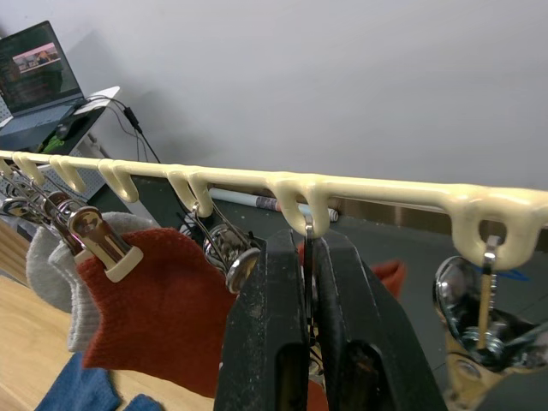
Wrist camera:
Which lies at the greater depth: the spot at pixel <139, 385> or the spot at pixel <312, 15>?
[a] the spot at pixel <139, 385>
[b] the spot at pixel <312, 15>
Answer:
b
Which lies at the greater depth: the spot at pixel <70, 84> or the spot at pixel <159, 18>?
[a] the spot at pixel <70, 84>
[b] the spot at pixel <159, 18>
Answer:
a
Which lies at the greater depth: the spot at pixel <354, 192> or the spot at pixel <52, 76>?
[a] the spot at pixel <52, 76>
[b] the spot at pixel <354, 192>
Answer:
a
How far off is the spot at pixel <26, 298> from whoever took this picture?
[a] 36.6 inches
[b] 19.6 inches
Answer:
b
